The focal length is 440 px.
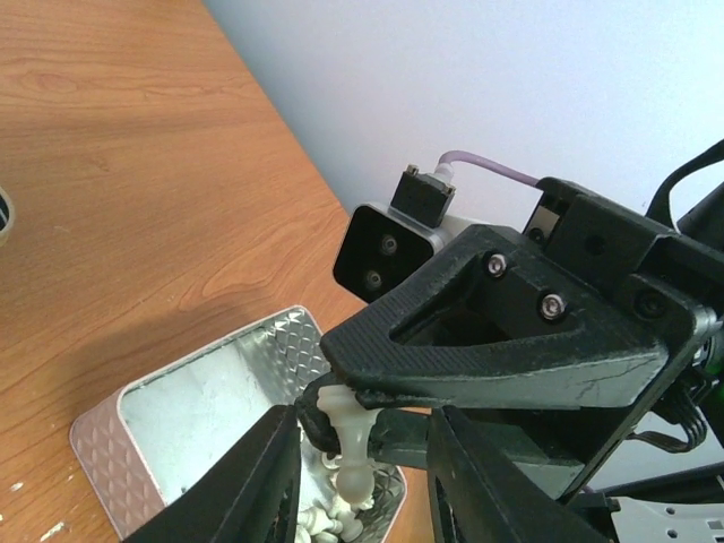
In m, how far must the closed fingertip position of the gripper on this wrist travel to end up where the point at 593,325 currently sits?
0.062

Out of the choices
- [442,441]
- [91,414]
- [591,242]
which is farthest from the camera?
[91,414]

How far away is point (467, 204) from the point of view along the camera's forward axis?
23.99 inches

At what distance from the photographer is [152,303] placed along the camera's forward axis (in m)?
0.304

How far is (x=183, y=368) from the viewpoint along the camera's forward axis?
297mm

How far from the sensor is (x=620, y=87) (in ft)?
1.664

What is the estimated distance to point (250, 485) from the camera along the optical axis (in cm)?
6.4

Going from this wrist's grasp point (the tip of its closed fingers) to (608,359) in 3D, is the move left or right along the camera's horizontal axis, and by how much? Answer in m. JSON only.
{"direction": "right", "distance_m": 0.056}

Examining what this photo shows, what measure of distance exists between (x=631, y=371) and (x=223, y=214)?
0.364m

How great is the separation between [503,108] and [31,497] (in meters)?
0.579

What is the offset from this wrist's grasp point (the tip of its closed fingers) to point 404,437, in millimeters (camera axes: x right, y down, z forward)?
(10, 4, 10)

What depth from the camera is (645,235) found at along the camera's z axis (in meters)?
0.118

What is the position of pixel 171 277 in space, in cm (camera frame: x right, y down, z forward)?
(-13.9, 0.4, 32.7)

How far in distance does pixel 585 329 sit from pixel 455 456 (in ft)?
0.174

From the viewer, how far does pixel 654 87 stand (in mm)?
495

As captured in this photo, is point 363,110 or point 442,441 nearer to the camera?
point 442,441

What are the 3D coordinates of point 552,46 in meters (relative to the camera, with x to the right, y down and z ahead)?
(0.229, -0.267, 0.517)

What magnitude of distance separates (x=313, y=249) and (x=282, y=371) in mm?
168

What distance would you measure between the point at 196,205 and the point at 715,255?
14.21 inches

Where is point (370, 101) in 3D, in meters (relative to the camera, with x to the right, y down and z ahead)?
(0.017, -0.236, 0.607)

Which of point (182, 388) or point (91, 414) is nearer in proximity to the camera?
point (91, 414)

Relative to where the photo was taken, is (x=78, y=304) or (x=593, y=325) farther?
(x=78, y=304)

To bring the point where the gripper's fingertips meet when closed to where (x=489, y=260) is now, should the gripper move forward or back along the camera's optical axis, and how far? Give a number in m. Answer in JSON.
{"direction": "forward", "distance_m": 0.039}

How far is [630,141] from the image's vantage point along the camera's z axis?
1.709ft

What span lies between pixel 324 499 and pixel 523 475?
1.013 ft

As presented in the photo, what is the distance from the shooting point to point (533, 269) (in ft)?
0.419

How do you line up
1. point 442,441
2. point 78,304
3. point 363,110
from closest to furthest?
point 442,441
point 78,304
point 363,110
